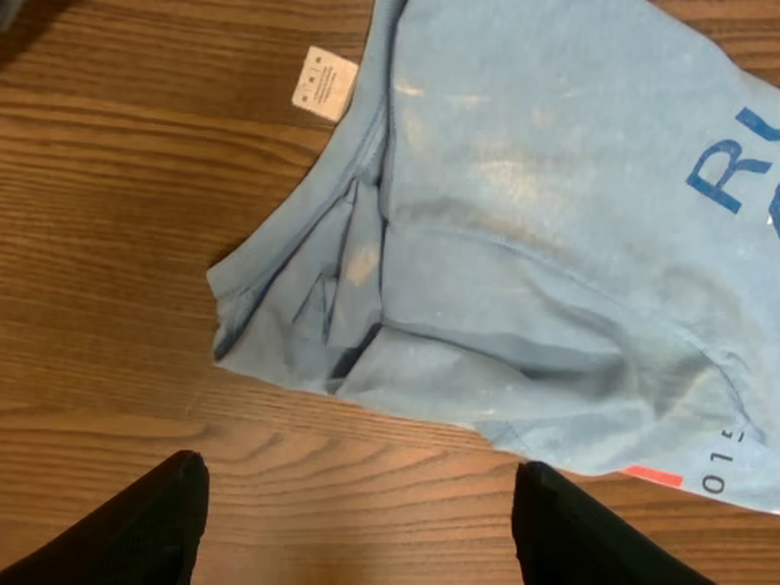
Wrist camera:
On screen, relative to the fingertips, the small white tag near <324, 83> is higher.
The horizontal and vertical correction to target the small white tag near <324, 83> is 0.02 metres left and 0.05 metres up.
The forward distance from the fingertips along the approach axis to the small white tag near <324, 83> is 0.18 metres.
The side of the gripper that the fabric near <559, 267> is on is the right.
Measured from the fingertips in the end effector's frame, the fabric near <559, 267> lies 0.10 metres right, 0.03 metres down and 0.17 metres forward.
